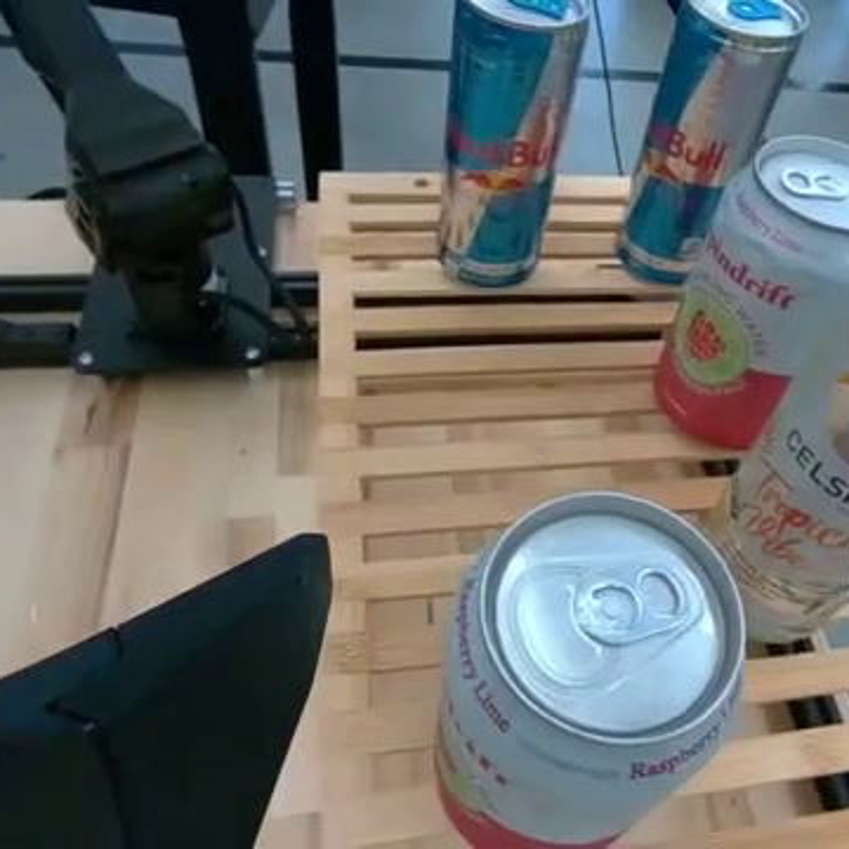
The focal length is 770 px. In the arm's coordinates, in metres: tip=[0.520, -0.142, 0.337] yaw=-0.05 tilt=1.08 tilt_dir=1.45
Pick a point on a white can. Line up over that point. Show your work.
White can: pixel (595, 647)
Where the gripper would land: (548, 692)
Offset right in the picture ≈ 0.010 m
Offset up in the picture ≈ 0.008 m
Picture right, in the arm's axes = (cos(yaw), sin(yaw)) = (cos(-0.05), sin(-0.05)) = (0.999, -0.050)
Picture up, in the arm's axes = (-sin(yaw), cos(yaw)) = (0.050, 0.999)
Move = offset right × picture right + offset up × picture up = 0.010 × (0.999, -0.050) + 0.008 × (0.050, 0.999) = (0.010, 0.007) m
Target = tip + move = (0.520, -0.142) + (0.010, 0.007) = (0.530, -0.135) m
Distance to move = √(0.010² + 0.007²) = 0.012 m
Lined up before moving (within 0.02 m)? 0.012 < 0.02, so yes
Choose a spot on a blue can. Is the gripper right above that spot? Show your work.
Blue can: pixel (517, 36)
Where the gripper would land: (548, 692)
Offset right in the picture ≈ -0.011 m
Offset up in the picture ≈ 0.238 m
Picture right, in the arm's axes = (cos(yaw), sin(yaw)) = (cos(-0.05), sin(-0.05)) = (0.999, -0.050)
Picture up, in the arm's axes = (-sin(yaw), cos(yaw)) = (0.050, 0.999)
Move = offset right × picture right + offset up × picture up = -0.011 × (0.999, -0.050) + 0.238 × (0.050, 0.999) = (0.001, 0.238) m
Target = tip + move = (0.520, -0.142) + (0.001, 0.238) = (0.521, 0.096) m
Distance to move = √(0.001² + 0.238²) = 0.238 m
Lined up (within 0.02 m)? 0.238 ≥ 0.02, so no
